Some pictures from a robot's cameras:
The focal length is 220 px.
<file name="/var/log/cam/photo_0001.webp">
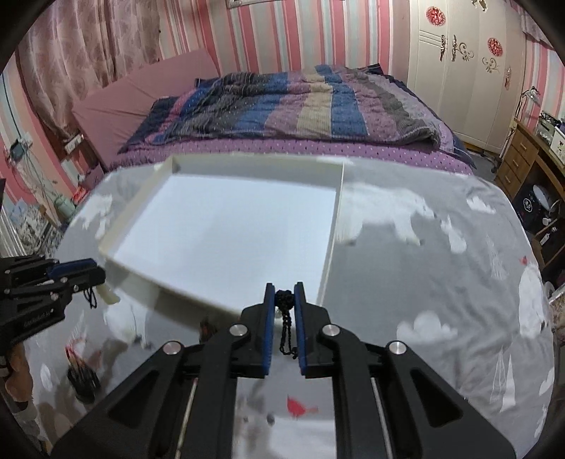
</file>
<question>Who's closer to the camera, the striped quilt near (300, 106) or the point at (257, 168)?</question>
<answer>point at (257, 168)</answer>
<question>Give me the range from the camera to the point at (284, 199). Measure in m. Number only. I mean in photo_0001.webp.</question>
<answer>0.315</answer>
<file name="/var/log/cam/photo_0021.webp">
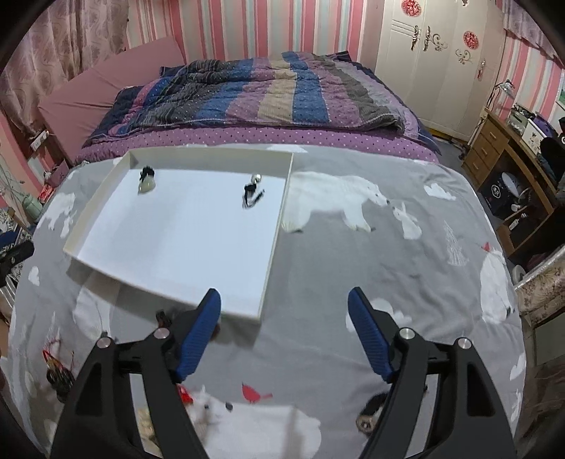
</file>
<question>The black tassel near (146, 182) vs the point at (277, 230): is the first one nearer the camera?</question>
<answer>Nope.</answer>
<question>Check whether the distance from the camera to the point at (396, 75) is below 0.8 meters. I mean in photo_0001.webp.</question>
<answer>Nope.</answer>
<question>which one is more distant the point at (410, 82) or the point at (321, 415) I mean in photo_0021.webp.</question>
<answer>point at (410, 82)</answer>
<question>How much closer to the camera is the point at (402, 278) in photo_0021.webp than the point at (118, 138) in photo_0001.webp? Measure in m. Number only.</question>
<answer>0.894</answer>
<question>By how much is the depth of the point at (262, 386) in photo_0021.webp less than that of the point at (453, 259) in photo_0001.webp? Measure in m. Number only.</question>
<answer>0.050</answer>
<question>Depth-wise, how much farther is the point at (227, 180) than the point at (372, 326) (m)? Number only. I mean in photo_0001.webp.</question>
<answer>0.159</answer>
